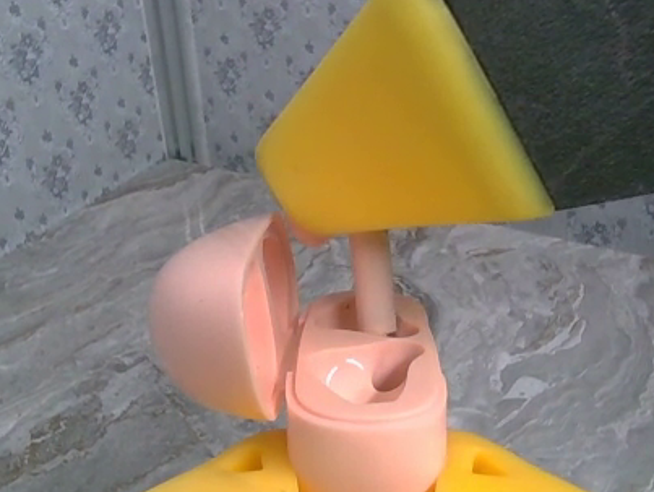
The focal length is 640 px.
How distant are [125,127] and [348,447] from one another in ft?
2.554

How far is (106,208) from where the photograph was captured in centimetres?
71.4

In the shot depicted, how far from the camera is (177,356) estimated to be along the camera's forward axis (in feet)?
0.255

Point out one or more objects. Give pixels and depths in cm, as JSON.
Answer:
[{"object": "pale pink charging case", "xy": [364, 450], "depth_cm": 7.0}]

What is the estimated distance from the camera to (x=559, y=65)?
7.0cm

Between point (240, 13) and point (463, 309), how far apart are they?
17.75 inches

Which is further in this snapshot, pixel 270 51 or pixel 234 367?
pixel 270 51

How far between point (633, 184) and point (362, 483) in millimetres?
47

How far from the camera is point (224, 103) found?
0.833 meters

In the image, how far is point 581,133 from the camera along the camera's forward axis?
0.236ft

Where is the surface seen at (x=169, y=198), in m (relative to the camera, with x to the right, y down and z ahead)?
(-0.178, -0.053, 0.730)

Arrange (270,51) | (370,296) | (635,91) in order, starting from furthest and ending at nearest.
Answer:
(270,51) → (370,296) → (635,91)

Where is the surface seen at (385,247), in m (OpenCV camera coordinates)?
(0.009, 0.000, 0.095)

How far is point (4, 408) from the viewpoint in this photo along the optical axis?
0.458 m

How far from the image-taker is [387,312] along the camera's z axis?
0.095 metres

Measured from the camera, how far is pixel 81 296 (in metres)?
0.573

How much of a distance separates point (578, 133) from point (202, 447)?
396 millimetres
